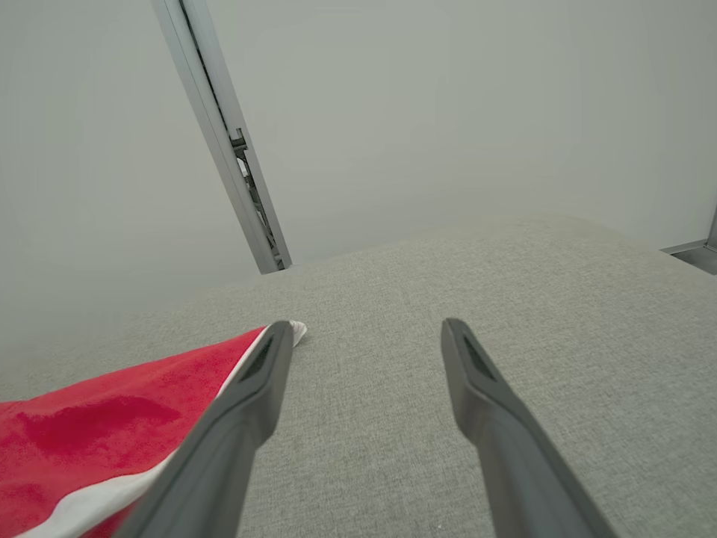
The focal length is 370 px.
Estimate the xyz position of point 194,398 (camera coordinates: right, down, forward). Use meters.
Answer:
(-0.111, 0.088, 0.244)

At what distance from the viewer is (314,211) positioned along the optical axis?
2.323 ft

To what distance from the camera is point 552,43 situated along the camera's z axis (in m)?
0.623

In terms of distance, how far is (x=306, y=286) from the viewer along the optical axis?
0.377m

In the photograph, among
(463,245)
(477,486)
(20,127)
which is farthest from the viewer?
(20,127)

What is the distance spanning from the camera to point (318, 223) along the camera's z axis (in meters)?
0.718

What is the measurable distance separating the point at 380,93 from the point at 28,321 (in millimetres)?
797

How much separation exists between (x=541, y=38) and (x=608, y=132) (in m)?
0.221

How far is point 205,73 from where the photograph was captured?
1.984ft

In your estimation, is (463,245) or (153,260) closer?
(463,245)

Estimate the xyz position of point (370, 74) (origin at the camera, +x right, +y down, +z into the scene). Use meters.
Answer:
(0.020, -0.312, 0.618)

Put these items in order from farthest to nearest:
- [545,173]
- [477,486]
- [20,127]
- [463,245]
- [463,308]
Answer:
[545,173]
[20,127]
[463,245]
[463,308]
[477,486]

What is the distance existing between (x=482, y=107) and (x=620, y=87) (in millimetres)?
255

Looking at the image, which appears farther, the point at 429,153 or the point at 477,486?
the point at 429,153

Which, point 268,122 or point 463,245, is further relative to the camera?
point 268,122

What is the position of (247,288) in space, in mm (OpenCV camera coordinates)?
(-122, 21, 405)

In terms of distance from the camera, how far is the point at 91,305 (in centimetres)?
71.7

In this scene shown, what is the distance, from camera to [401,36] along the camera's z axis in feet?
1.968

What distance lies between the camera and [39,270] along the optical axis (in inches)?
26.58

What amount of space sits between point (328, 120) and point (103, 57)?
34.4cm

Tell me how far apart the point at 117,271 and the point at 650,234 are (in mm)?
1109

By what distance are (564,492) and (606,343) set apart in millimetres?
211

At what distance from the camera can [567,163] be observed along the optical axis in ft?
2.346
